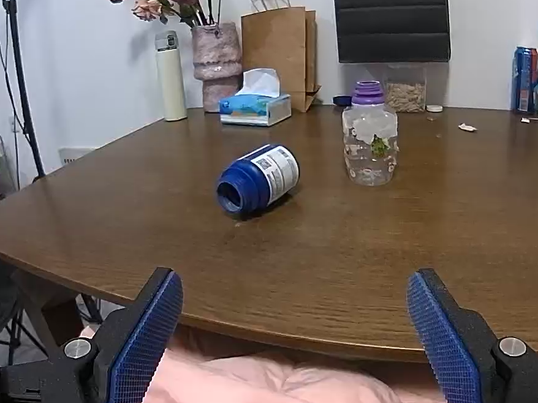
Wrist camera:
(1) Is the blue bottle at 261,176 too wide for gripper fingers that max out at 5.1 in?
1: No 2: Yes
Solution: 1
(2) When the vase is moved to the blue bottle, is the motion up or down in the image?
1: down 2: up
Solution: 1
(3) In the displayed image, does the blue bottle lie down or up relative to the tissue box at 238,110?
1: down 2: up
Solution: 1
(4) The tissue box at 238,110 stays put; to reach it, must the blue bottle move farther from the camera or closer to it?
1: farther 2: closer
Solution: 1
